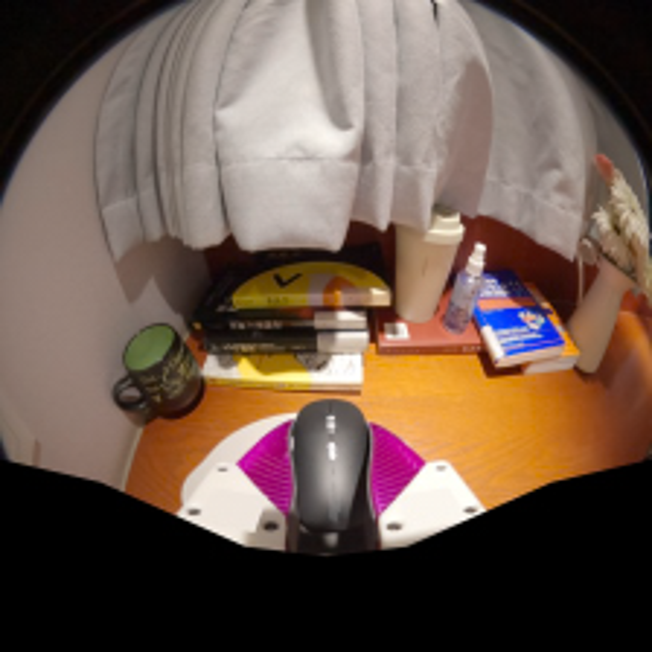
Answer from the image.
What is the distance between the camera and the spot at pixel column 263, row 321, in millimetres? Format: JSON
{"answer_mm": 318}

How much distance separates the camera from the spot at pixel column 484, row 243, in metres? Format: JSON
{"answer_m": 0.384}

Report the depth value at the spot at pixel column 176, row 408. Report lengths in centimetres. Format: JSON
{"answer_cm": 26.3}

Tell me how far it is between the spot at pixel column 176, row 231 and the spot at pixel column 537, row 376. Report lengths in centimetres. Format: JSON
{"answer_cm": 53.2}

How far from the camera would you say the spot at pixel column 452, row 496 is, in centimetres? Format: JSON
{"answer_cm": 6.7}

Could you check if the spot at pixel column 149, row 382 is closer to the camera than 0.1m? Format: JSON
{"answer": false}

